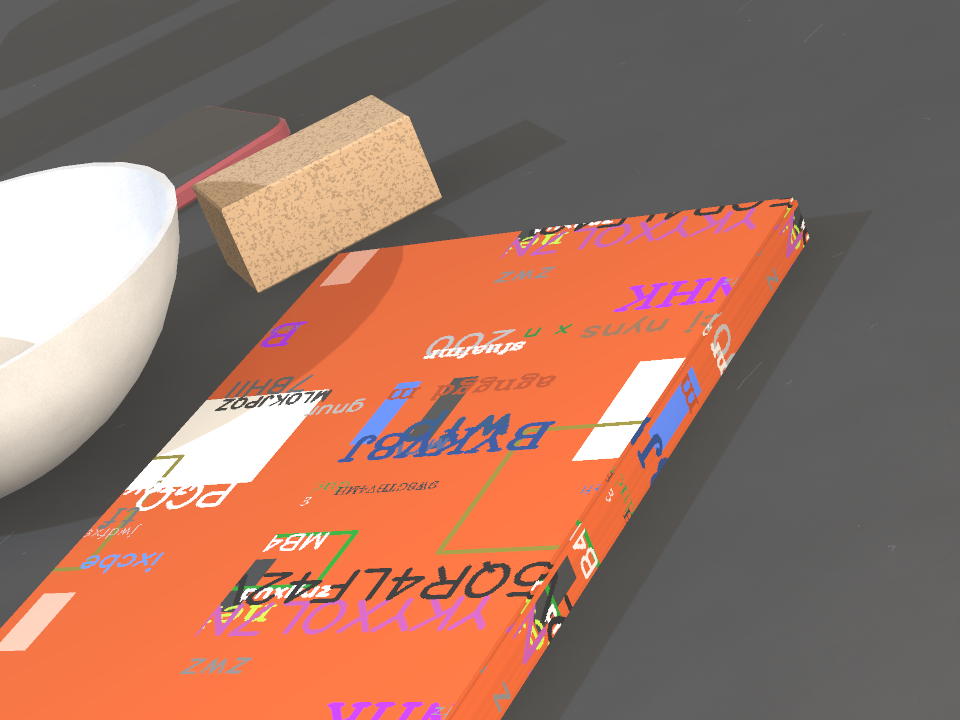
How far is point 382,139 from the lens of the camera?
89.2 cm

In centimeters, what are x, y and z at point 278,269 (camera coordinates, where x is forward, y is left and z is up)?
(89.2, 7.1, 3.2)

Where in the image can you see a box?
(317, 192)

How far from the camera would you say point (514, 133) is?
0.938 m

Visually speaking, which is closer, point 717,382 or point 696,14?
point 717,382

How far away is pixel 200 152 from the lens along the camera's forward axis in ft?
3.354

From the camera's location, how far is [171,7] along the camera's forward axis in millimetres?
1258

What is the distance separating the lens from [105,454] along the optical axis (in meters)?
0.821

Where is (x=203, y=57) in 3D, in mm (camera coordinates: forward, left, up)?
(1164, 127, 139)

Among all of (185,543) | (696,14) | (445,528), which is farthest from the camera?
(696,14)

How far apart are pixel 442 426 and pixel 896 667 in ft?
0.624

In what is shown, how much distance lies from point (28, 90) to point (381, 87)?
25.6 cm

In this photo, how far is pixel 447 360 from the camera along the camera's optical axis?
0.755 metres

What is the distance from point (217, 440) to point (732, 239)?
0.166 m

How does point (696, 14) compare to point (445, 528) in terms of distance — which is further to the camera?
point (696, 14)

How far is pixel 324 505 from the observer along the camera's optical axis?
702mm

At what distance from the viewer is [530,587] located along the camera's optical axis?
625 millimetres

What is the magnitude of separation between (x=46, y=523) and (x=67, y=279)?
0.448 ft
